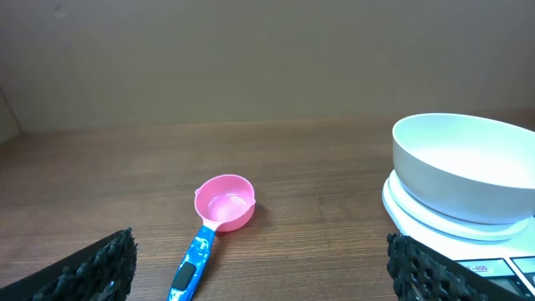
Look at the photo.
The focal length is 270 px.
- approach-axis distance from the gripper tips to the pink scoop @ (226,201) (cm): 22.3
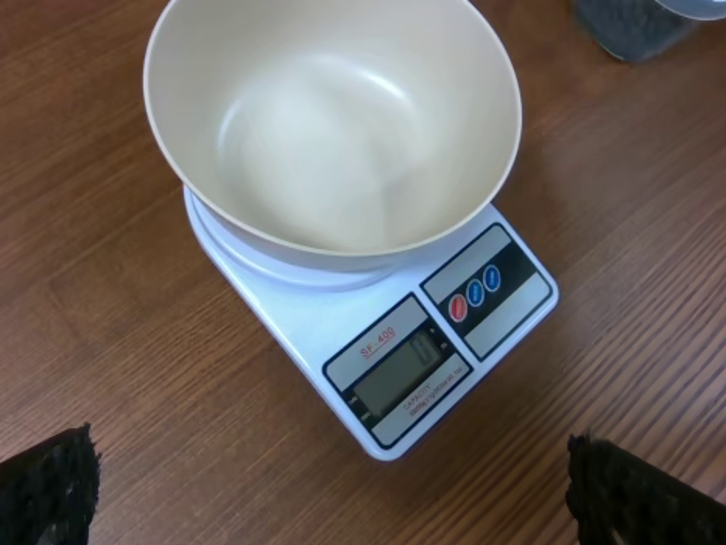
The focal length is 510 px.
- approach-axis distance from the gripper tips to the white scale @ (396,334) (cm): 16.4
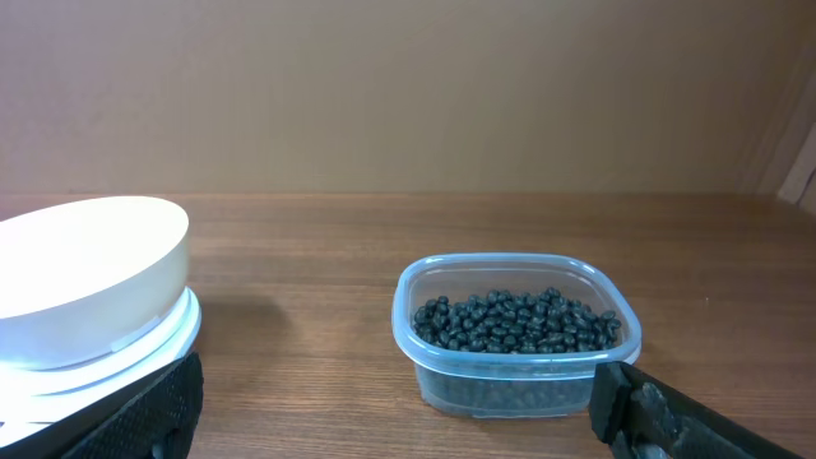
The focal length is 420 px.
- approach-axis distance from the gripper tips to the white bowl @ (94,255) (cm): 25.1
